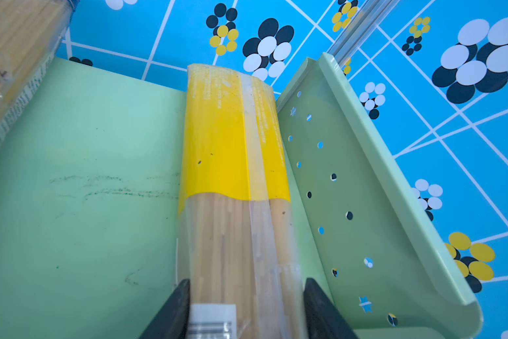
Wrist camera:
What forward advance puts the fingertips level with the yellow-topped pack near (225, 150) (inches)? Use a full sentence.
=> The yellow-topped pack near (225, 150) lies ahead of the gripper tips, along the gripper axis, by 2.1 inches.
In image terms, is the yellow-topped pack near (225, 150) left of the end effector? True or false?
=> True.
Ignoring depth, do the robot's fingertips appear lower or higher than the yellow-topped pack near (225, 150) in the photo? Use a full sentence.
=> The robot's fingertips are lower in the photo.
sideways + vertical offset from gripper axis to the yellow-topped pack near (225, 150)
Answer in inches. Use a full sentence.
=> Aligning the claw with the yellow-topped pack near (225, 150) in the tool frame takes 0.4 inches left and 1.5 inches up.
